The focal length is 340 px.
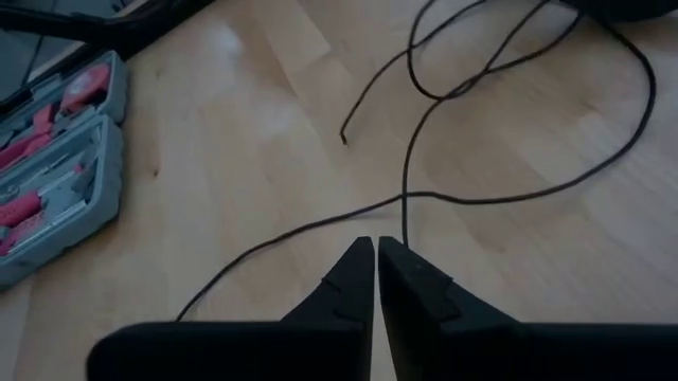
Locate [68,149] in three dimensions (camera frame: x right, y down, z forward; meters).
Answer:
(-0.256, -0.039, 0.319)

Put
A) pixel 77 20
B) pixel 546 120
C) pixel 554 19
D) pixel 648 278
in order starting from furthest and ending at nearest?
pixel 77 20
pixel 554 19
pixel 546 120
pixel 648 278

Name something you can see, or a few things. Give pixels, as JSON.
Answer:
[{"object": "cord", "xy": [403, 221]}]

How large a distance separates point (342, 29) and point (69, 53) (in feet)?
1.29

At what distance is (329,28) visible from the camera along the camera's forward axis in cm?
29.5

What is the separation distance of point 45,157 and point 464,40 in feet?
1.25

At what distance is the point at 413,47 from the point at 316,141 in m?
0.10

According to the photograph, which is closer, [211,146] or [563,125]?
[563,125]

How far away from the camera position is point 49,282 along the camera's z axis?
0.872ft

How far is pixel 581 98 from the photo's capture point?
176mm

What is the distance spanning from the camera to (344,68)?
261 millimetres

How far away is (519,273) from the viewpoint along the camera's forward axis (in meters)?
0.15

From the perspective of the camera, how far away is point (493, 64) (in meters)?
0.21

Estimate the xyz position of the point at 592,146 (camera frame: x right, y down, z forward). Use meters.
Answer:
(0.119, -0.021, 0.162)

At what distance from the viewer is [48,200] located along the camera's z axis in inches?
11.35

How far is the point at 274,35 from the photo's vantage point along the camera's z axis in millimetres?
324

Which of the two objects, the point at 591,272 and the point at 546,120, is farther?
the point at 546,120

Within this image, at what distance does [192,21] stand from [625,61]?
1.406 ft
